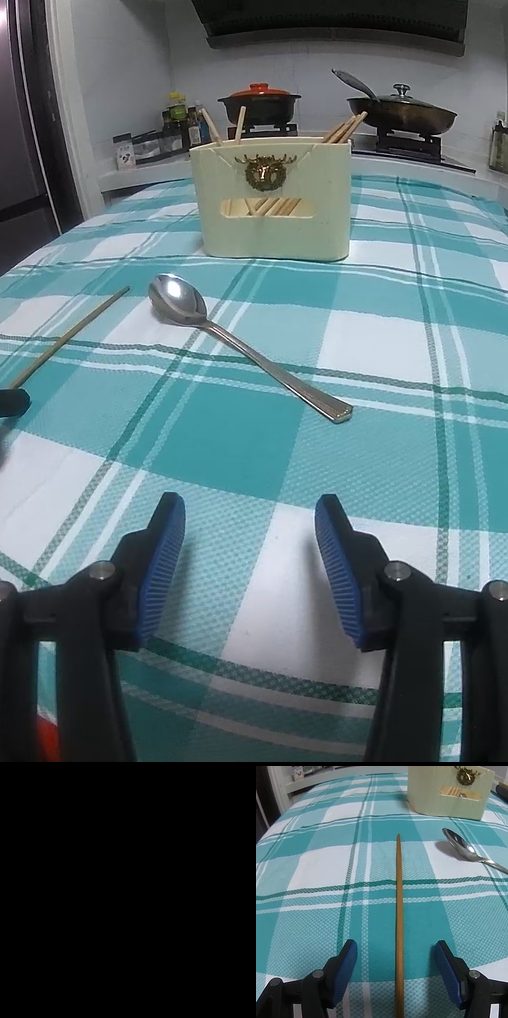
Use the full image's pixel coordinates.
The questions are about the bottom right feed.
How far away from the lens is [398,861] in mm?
181

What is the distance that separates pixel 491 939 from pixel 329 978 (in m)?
0.136

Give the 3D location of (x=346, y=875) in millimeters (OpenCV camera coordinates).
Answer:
(-40, -18, 172)

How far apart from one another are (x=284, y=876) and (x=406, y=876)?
0.158 m

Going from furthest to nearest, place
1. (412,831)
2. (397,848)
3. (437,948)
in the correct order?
1. (412,831)
2. (397,848)
3. (437,948)

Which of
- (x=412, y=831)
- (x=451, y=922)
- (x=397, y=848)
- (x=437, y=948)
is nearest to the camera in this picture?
(x=437, y=948)

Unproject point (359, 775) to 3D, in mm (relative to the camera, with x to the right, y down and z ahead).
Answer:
(-115, -542, 570)

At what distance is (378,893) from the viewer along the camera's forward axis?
15.4cm

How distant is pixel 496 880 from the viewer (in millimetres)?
158

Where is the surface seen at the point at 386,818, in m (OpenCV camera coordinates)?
(0.006, -0.130, 0.257)

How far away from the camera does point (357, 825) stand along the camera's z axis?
9.73 inches

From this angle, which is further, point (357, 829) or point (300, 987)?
point (357, 829)

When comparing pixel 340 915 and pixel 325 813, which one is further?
pixel 325 813

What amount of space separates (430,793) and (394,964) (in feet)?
0.893

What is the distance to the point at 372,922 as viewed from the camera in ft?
0.441

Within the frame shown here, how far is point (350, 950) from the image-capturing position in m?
0.101

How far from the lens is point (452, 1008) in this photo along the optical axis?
8.2 cm

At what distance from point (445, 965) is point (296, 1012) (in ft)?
0.402

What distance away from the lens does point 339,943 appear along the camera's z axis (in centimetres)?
12.4

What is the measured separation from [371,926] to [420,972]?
0.057m

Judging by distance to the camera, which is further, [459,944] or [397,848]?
[397,848]

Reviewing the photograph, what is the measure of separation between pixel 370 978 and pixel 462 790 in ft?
1.041

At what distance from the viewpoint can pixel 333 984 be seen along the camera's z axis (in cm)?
6.8
